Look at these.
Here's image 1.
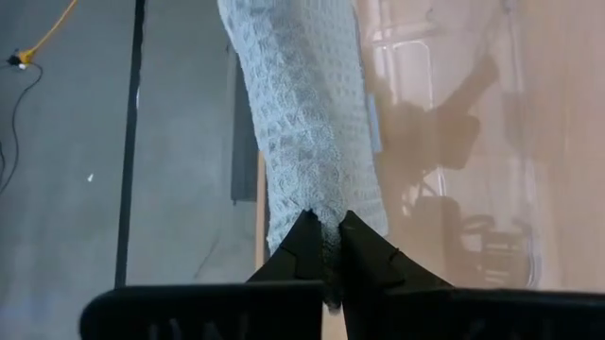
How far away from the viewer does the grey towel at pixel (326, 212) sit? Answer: 0.10 metres
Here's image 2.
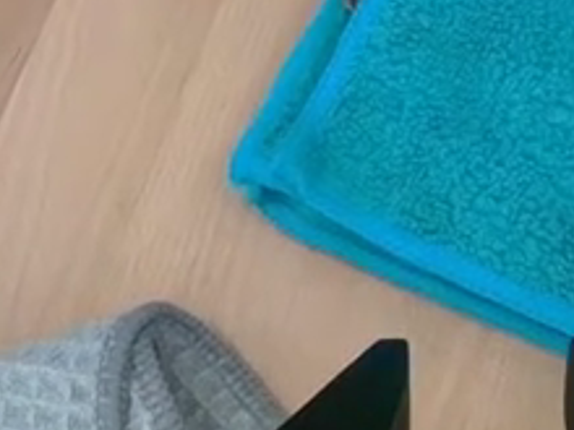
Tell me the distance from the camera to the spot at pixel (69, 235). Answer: 0.22 metres
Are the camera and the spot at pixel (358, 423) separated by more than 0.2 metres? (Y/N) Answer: N
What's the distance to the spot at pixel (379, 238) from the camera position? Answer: 0.18 metres
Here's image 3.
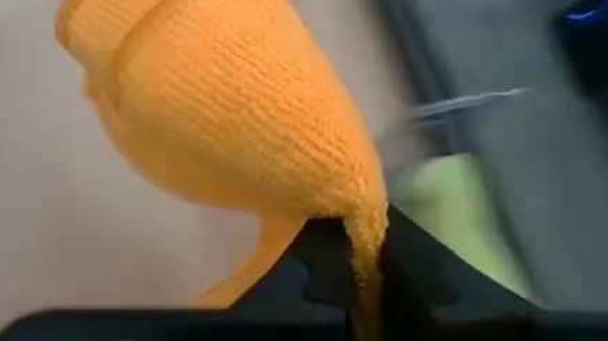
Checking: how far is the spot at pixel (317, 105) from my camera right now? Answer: 0.09 metres
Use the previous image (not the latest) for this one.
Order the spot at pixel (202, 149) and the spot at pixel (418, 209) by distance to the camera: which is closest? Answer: the spot at pixel (418, 209)
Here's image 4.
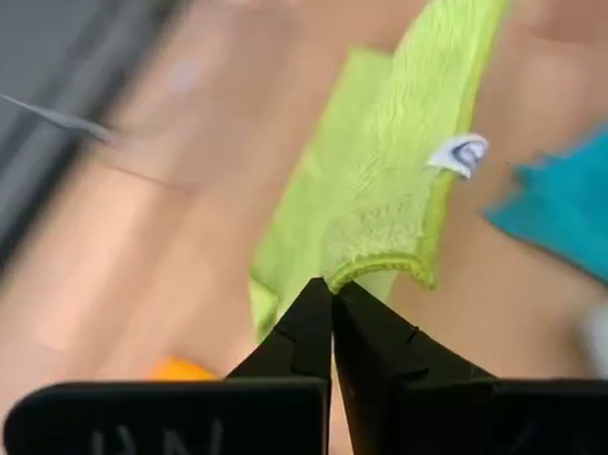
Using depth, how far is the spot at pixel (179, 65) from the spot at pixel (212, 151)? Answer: 0.13 metres
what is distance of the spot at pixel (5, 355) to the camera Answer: 0.33 metres
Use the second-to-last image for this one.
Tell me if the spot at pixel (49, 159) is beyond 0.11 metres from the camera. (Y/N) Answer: Y
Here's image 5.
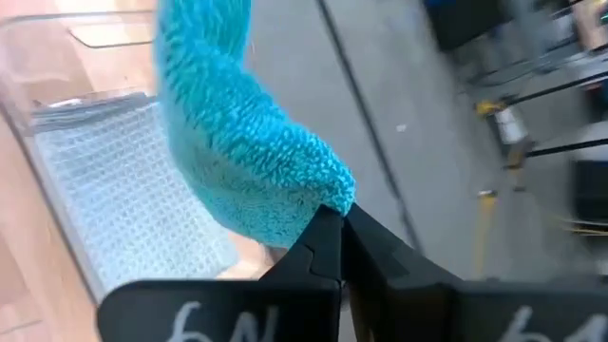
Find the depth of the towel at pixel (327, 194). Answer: 0.10 metres
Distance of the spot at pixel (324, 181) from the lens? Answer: 0.10 metres
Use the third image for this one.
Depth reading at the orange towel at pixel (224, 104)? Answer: 0.09 metres
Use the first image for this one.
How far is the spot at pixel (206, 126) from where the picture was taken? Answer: 1.41 metres
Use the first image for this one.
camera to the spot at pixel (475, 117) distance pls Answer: 0.20 metres
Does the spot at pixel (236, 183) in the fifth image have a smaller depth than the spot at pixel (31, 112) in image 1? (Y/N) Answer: Y
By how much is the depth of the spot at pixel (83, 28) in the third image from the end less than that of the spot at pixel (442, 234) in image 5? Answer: 1.99 metres
